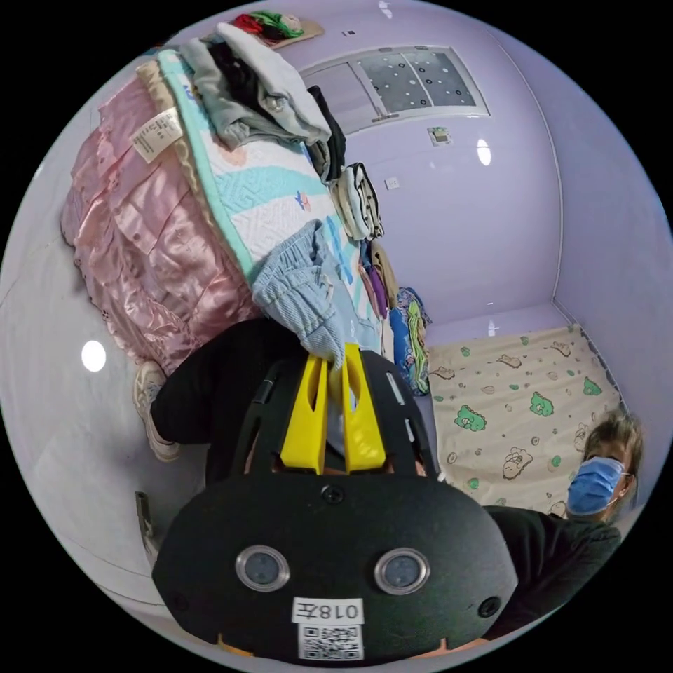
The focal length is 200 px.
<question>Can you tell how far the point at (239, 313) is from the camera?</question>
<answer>0.32 metres</answer>
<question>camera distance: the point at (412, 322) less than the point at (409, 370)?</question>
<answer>no</answer>
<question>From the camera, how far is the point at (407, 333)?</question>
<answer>1.72 metres</answer>
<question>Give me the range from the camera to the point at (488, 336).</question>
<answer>1.92 metres</answer>
